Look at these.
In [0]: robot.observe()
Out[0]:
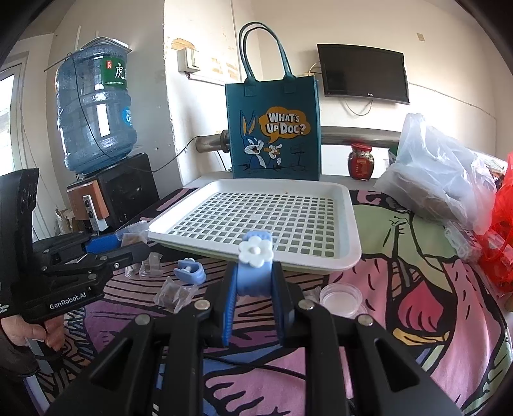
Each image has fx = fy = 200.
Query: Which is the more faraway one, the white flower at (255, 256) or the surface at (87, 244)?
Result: the surface at (87, 244)
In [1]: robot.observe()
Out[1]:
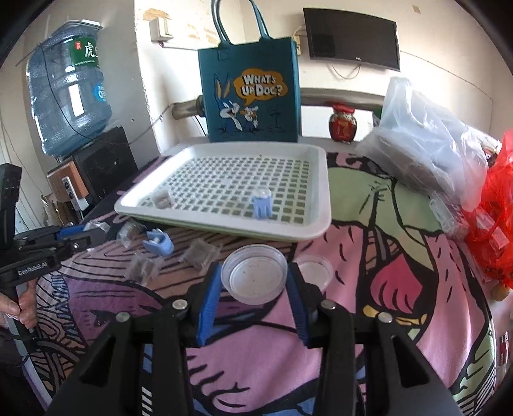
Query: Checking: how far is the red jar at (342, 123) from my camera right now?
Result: 44.7 cm
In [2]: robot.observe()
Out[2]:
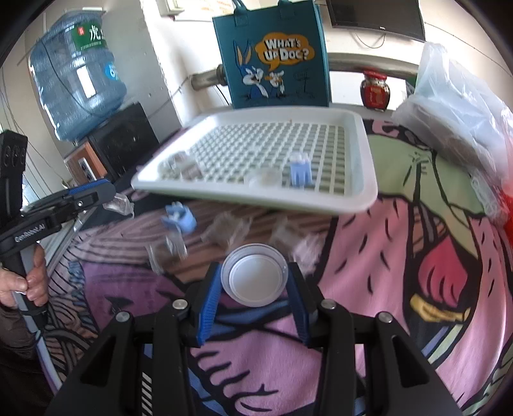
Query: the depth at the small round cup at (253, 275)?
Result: 11.8 cm
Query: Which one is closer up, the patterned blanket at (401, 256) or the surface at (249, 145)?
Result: the patterned blanket at (401, 256)
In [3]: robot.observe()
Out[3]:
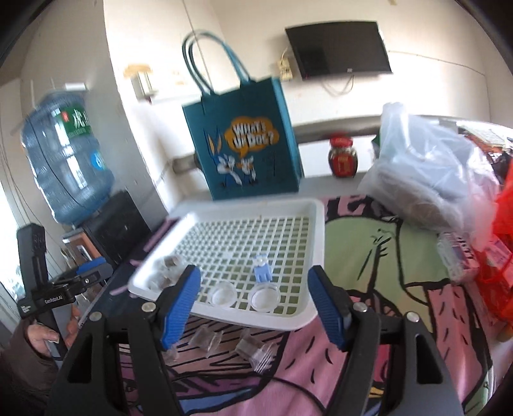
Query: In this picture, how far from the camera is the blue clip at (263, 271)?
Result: 25.0 cm
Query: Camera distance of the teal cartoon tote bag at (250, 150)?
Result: 48.2 cm
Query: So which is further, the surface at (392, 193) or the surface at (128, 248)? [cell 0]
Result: the surface at (392, 193)
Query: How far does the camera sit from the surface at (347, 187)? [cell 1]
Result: 29.7 cm
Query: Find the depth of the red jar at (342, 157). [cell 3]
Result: 44.7 cm
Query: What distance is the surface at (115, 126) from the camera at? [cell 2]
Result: 38.7 cm
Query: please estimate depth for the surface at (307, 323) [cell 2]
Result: 6.6 cm
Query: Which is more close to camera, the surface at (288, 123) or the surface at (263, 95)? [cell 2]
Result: the surface at (288, 123)
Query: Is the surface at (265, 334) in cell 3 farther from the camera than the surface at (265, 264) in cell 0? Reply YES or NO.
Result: YES
